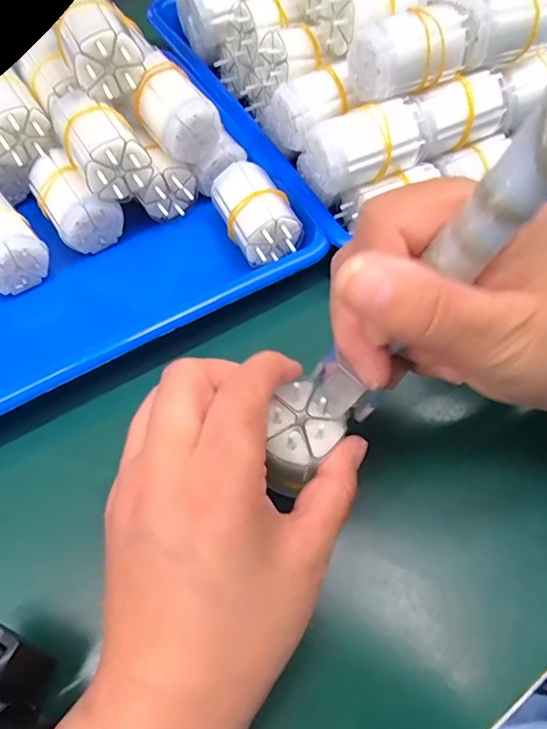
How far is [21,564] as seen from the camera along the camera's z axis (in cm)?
24.2

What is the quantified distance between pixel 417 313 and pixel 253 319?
174 millimetres

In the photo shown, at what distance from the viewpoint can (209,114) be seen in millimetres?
285

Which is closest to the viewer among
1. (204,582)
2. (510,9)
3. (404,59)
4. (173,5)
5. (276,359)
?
(204,582)

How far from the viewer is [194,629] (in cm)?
15.1

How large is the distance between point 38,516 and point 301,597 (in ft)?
0.495

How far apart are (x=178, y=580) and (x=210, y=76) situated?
0.360 m

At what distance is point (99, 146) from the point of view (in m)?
0.261

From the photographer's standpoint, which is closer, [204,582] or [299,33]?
[204,582]

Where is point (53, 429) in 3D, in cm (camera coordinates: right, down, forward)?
(-12.0, 3.5, 26.9)

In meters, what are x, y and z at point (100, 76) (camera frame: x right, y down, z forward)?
(-0.094, -0.157, 0.268)

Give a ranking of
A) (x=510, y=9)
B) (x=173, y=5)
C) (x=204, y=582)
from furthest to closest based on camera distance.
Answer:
(x=173, y=5)
(x=510, y=9)
(x=204, y=582)

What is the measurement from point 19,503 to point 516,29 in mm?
392

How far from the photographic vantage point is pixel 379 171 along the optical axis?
28.7 cm

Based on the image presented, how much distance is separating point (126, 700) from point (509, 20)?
39.8 cm

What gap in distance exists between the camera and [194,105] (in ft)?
0.916

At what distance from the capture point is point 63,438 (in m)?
0.266

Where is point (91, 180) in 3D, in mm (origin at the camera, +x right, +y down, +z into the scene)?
(-100, -101, 272)

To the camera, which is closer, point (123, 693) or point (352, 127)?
point (123, 693)

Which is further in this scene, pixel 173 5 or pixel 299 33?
pixel 173 5

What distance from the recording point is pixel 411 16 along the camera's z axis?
0.267m

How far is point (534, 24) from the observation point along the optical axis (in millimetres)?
289
